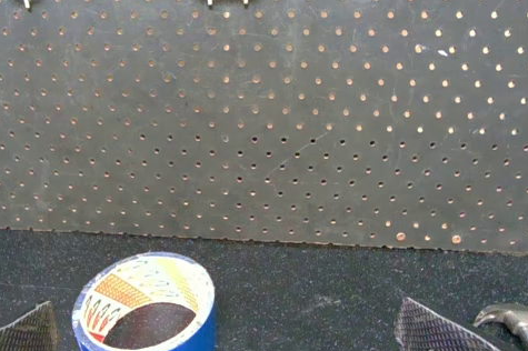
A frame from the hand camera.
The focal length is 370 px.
**Bucketing x into two bins where bin 0 is the left half, which does the tape roll fall in, column 0 or column 1?**
column 0

**Someone sharing the camera's viewpoint is told to glance toward the tape roll. With 12 o'clock straight ahead, should they glance nearer 9 o'clock or 3 o'clock?**
9 o'clock

